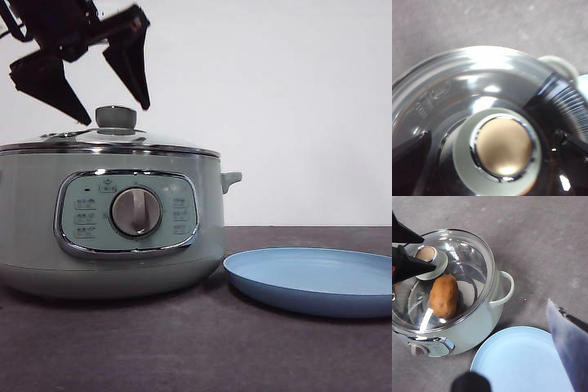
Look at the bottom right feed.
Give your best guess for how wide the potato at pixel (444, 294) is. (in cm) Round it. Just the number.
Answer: 6
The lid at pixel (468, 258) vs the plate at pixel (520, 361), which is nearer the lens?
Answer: plate
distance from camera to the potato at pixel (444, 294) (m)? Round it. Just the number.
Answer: 0.47
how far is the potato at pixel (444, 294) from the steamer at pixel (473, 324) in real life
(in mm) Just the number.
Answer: 87
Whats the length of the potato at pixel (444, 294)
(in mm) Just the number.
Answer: 91
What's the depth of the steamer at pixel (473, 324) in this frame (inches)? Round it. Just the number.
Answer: 16
